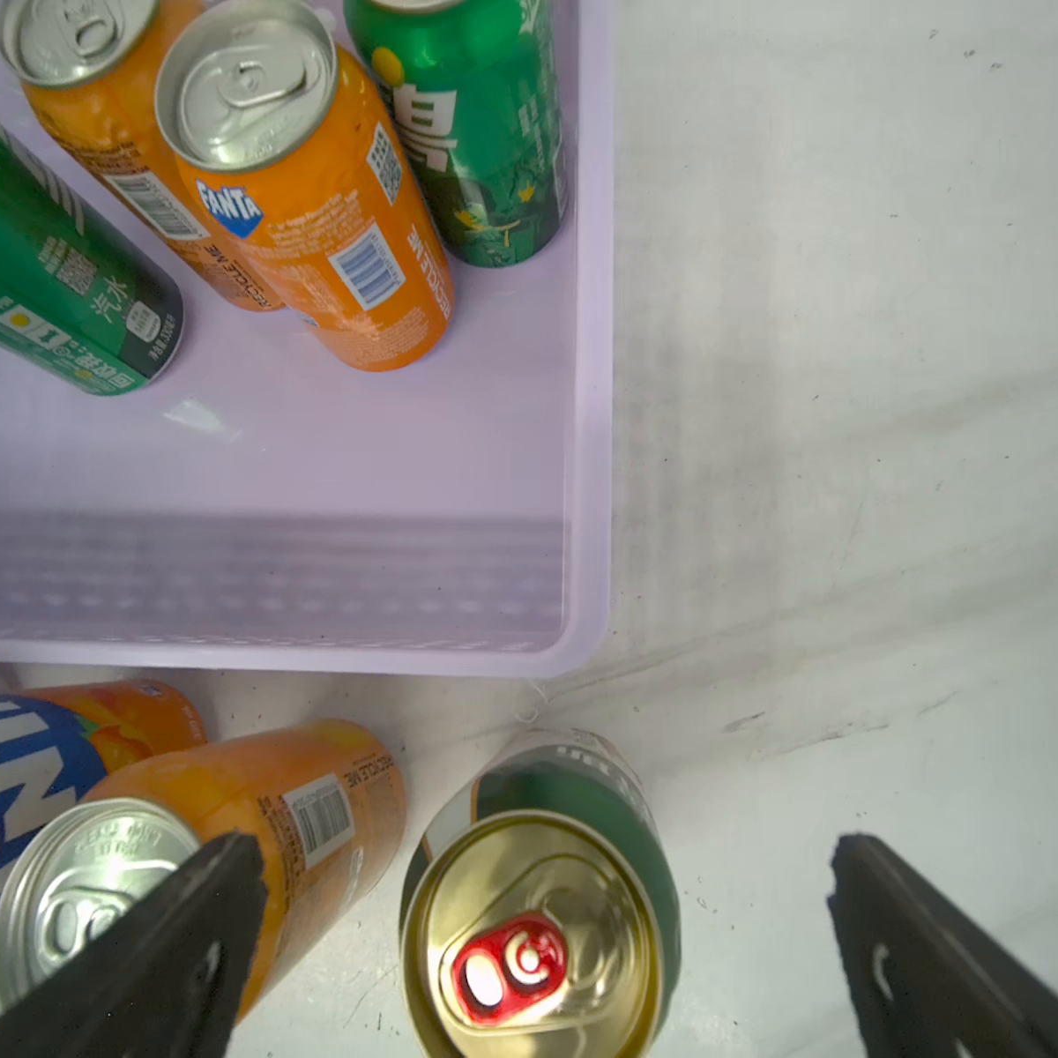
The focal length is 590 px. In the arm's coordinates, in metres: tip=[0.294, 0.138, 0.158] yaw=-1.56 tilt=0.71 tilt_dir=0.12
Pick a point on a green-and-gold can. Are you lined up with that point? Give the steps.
Green-and-gold can: pixel (539, 935)
Where the gripper would land, going straight down: (565, 819)
Error right in the image ~ -0.005 m
Error up in the image ~ -0.020 m
Image right, in the arm's axes = (cos(yaw), sin(yaw)) = (cos(-1.56), sin(-1.56)) = (0.011, -1.000)
Image up, in the arm's axes = (-sin(yaw), cos(yaw)) = (1.000, 0.011)
Move = error right * image right + error up * image up = -0.005 * (0.011, -1.000) + (-0.020) * (1.000, 0.011) = (-0.020, 0.005) m
Target = tip + move = (0.294, 0.138) + (-0.020, 0.005) = (0.274, 0.143) m
Length of the move = sqrt((-0.020)**2 + 0.005**2) = 0.021 m
Lined up (within 0.02 m)? 0.021 >= 0.02, so no
